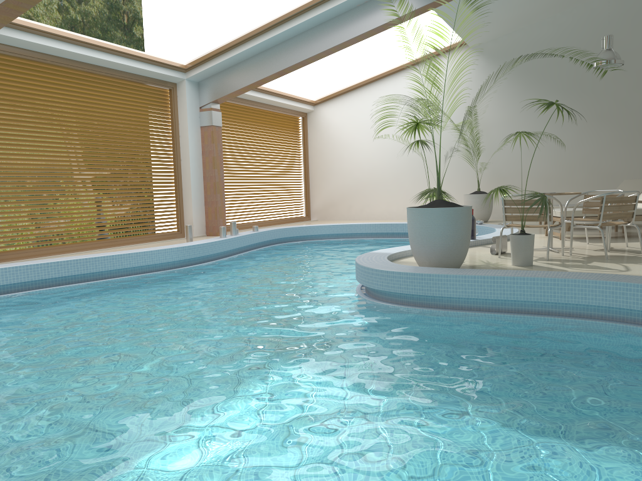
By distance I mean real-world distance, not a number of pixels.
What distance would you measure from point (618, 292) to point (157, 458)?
11.8 ft

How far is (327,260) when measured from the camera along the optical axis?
28.9 ft

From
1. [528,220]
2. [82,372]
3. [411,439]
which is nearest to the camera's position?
[411,439]

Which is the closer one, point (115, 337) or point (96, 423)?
point (96, 423)

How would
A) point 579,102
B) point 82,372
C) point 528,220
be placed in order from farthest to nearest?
point 579,102, point 528,220, point 82,372

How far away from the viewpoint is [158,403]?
2991 mm

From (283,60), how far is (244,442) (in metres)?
8.69

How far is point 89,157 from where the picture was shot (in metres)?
9.26

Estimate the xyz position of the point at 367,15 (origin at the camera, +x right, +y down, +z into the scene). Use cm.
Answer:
(77, -377, 930)

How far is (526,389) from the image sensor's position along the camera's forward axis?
9.89 feet

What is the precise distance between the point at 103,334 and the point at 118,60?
6.17 meters

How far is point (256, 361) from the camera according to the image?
3.68 metres

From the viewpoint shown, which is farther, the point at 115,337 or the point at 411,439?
the point at 115,337

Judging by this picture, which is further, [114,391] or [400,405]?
[114,391]

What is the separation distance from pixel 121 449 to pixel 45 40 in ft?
24.2

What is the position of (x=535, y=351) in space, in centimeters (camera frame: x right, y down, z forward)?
(142, 74, 368)

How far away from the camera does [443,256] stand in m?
5.48

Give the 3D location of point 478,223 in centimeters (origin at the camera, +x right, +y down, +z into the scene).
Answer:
(309, -33, 1090)

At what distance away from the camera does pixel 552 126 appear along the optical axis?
1274cm

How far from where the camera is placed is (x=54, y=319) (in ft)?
16.9

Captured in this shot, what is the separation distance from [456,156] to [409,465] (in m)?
12.3

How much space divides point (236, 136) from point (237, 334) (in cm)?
923

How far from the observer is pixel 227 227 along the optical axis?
40.3 feet
